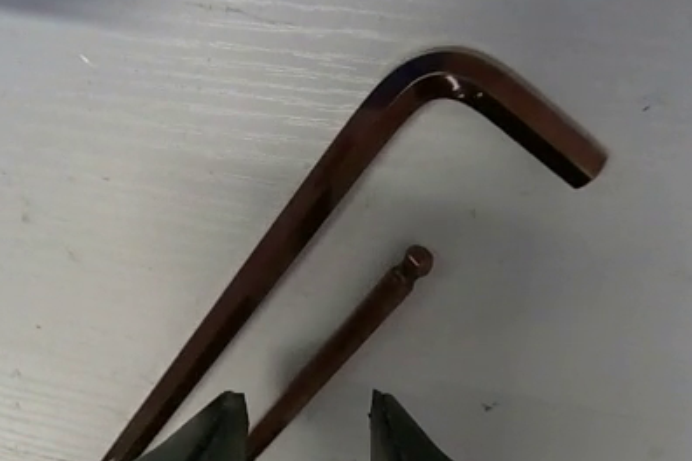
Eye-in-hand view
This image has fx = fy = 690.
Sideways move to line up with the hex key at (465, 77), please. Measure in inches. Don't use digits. one inch right
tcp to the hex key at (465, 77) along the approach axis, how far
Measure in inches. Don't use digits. one inch
